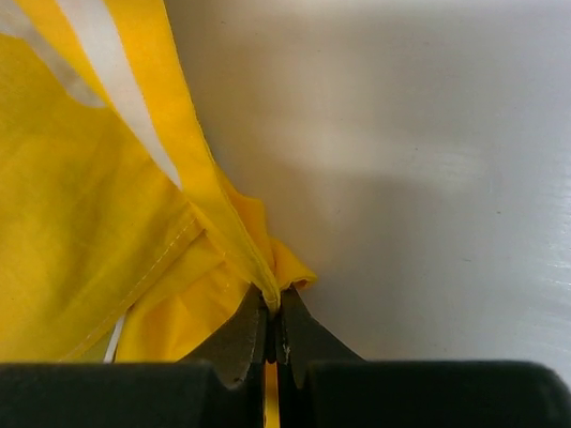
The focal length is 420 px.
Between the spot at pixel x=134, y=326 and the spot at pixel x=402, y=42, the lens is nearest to the spot at pixel x=402, y=42.
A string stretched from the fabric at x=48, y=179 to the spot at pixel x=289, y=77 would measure 3.7 inches.
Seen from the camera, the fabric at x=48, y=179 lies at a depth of 5.9 inches.
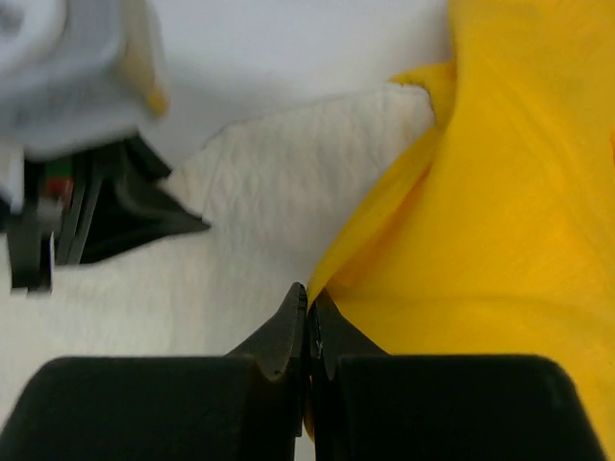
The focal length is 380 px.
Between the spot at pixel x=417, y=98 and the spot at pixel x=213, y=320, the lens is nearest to the spot at pixel x=417, y=98.
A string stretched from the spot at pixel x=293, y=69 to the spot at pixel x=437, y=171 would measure 5.7 inches.
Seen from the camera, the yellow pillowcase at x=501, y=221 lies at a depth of 8.0 inches.
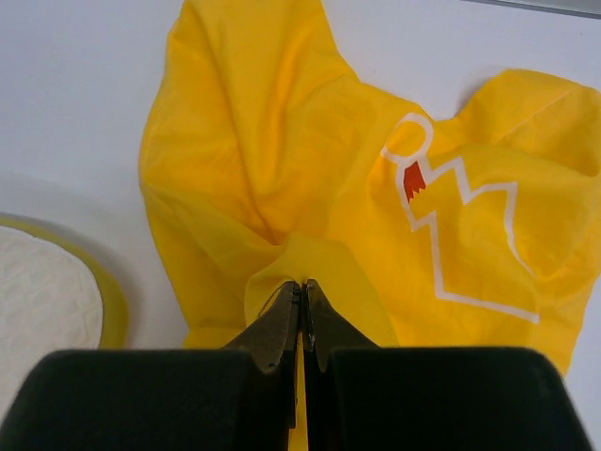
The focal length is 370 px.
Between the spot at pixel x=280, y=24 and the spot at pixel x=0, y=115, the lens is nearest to the spot at pixel x=280, y=24.
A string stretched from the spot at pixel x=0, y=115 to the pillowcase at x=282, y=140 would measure 9.9 inches.
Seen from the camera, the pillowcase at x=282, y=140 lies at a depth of 10.8 inches.
